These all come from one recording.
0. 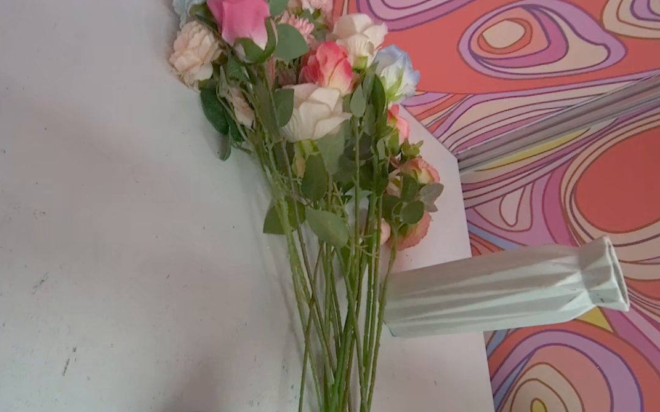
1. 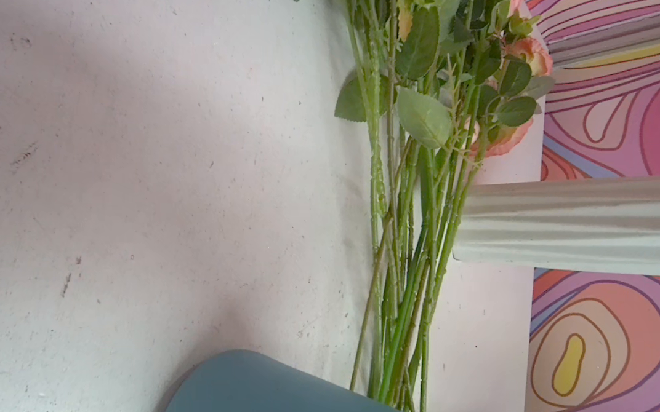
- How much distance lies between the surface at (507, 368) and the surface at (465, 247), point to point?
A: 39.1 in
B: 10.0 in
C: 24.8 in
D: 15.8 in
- B
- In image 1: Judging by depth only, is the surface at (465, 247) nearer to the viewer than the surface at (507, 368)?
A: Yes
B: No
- A
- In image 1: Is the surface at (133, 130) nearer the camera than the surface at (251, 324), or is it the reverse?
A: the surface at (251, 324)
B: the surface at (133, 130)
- B
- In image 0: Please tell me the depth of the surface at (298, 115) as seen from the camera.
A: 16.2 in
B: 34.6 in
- A
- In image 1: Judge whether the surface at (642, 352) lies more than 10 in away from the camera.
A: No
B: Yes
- B
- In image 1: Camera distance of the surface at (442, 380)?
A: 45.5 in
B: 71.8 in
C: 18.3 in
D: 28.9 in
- C
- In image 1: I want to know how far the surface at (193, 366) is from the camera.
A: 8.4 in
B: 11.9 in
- A
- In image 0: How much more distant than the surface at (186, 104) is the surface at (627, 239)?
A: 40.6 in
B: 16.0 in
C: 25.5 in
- B
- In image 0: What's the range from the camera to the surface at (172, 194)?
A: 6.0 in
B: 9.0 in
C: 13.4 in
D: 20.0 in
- C
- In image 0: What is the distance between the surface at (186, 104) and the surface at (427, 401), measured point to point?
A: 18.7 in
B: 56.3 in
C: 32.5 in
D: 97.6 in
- A
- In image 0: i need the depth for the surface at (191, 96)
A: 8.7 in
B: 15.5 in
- B
